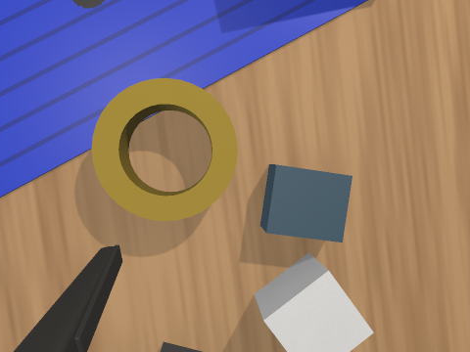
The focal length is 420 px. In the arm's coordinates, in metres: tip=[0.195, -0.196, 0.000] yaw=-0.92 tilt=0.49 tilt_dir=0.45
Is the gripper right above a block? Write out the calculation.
Block: pixel (305, 203)
Going straight down, the gripper lands at: (294, 222)
Offset right in the picture ≈ 0.005 m
Offset up in the picture ≈ 0.006 m
Picture right, in the arm's axes = (cos(yaw), sin(yaw)) = (cos(-0.92), sin(-0.92)) = (0.606, -0.796)
Picture up, in the arm's axes = (-sin(yaw), cos(yaw)) = (0.796, 0.606)
Move = offset right * picture right + offset up * picture up = 0.005 * (0.606, -0.796) + 0.006 * (0.796, 0.606) = (0.008, 0.000) m
New position = tip + move = (0.195, -0.196) + (0.008, 0.000) = (0.203, -0.196) m
Distance to move = sqrt(0.008^2 + 0.000^2) = 0.008 m
Lined up (within 0.02 m)? 0.008 < 0.02, so yes
